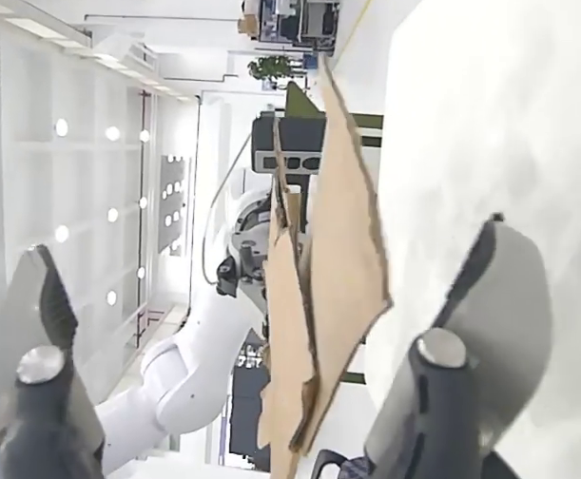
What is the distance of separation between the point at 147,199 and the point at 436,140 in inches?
268.28

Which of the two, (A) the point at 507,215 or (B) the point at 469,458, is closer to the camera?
(B) the point at 469,458

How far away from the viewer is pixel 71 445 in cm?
7.1

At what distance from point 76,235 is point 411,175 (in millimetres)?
5961

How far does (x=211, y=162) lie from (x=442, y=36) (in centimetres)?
621.9

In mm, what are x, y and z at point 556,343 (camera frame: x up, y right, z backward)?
(-62, 160, -276)

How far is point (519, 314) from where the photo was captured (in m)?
0.091

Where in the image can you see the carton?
[336,247]

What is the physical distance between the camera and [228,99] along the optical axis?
6.256 m

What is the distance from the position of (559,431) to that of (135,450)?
522 millimetres

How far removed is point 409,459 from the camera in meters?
0.073

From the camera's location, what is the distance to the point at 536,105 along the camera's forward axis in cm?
31.0

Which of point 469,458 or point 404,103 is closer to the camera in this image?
point 469,458

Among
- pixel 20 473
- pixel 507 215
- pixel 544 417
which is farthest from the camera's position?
pixel 507 215

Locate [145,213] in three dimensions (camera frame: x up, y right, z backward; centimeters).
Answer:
(40.4, -222.6, -690.9)

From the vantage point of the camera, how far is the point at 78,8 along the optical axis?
4777mm

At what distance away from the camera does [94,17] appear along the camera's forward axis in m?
4.821

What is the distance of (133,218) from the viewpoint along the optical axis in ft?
22.598
